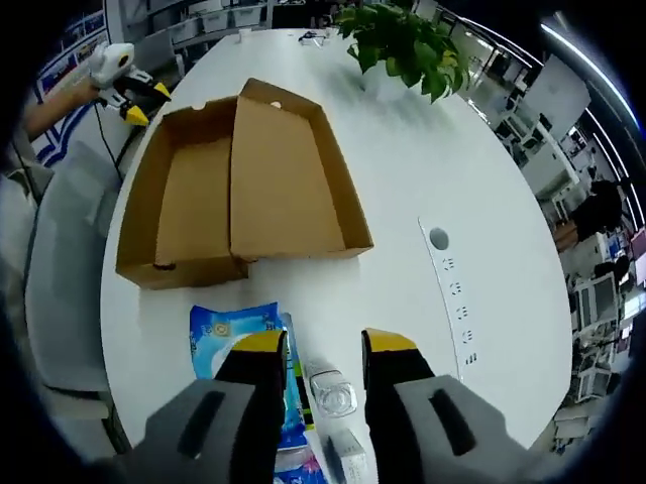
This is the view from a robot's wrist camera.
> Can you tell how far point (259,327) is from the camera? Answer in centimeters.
20.4 cm
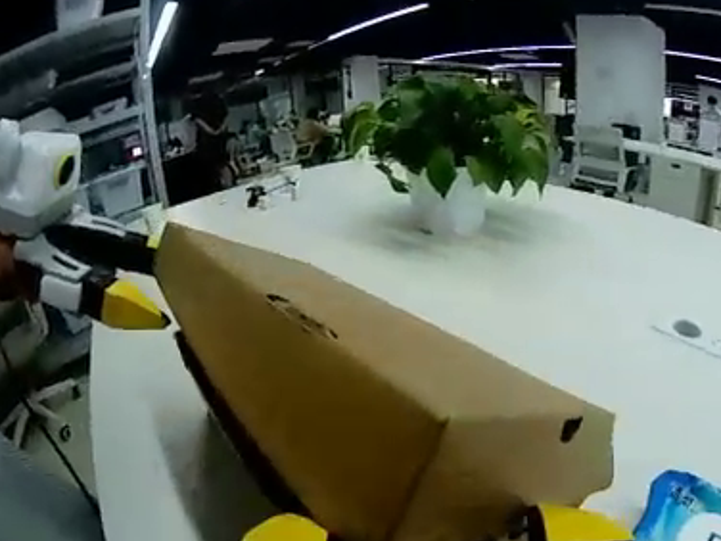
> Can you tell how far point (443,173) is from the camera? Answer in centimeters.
57.5 cm
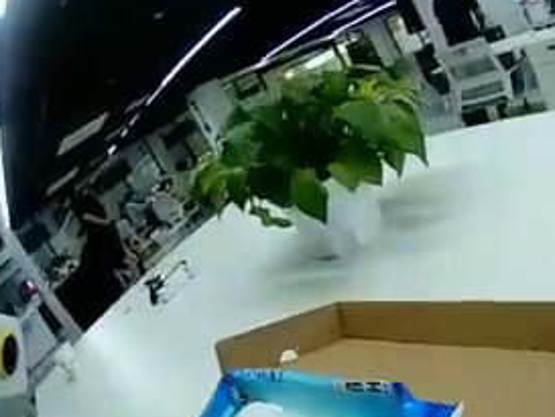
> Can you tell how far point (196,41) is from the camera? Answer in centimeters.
566.5 cm
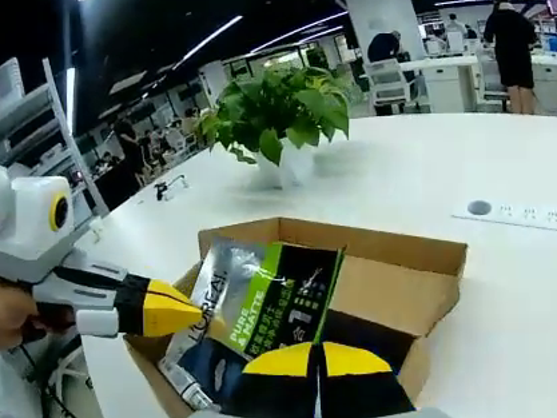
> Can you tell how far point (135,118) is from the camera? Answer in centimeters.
583.0 cm
